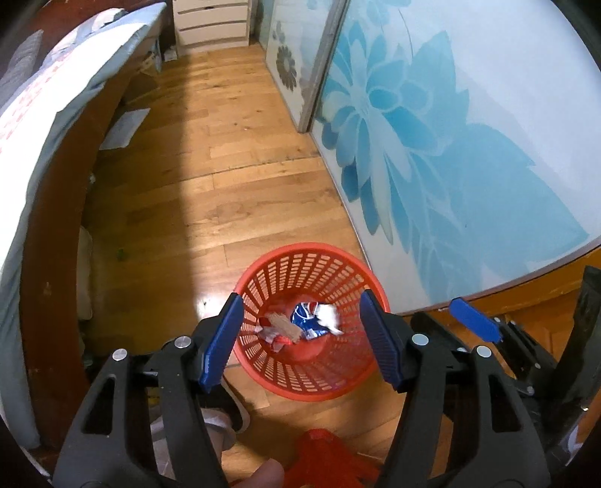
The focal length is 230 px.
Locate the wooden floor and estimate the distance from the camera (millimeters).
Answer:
[233, 180], 725 millimeters

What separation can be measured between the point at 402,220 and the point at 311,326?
33.7cm

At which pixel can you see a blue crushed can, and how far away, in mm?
(304, 319), 555 mm

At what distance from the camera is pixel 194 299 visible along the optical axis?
566 millimetres

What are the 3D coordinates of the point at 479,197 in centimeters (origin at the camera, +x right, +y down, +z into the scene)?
(29.0, -7.1, 28.4)

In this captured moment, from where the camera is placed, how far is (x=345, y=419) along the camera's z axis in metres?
0.499

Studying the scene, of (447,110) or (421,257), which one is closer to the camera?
(447,110)

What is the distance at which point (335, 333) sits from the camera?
53.3 cm

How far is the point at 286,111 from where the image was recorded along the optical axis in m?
0.905

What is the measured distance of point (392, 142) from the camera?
1.484 ft

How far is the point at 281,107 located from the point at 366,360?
1.007 metres

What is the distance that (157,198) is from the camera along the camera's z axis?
653 mm

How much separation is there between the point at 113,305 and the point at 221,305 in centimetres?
35.5

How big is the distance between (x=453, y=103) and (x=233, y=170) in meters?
0.676

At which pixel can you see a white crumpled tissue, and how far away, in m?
(329,317), 0.544 m

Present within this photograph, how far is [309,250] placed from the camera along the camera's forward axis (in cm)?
40.9

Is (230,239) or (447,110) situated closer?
(447,110)

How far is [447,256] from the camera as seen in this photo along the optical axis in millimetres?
379

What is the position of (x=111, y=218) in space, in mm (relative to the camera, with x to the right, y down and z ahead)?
(-646, -79, 596)

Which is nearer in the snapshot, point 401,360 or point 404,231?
point 401,360
